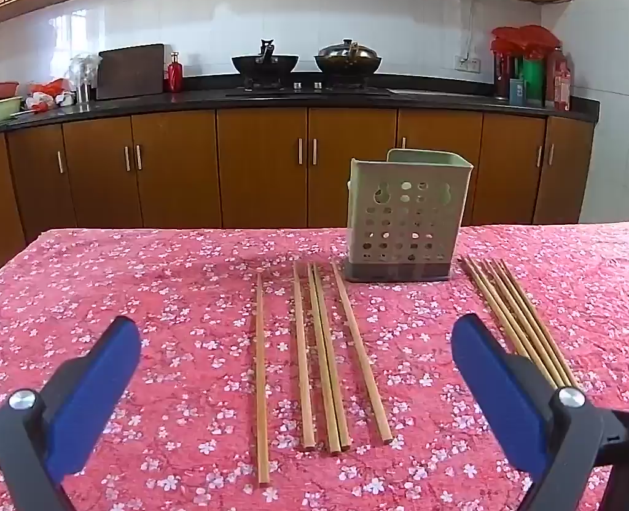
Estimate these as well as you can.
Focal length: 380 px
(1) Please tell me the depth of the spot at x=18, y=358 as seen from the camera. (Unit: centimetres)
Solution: 26.1 cm
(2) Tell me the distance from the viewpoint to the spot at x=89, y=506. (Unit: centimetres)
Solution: 16.3 cm
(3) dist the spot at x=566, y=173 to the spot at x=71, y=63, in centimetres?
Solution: 273.8 cm
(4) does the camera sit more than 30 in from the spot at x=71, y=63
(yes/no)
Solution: yes
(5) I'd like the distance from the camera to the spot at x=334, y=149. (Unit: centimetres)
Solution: 150.1 cm
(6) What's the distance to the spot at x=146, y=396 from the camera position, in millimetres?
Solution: 257 mm
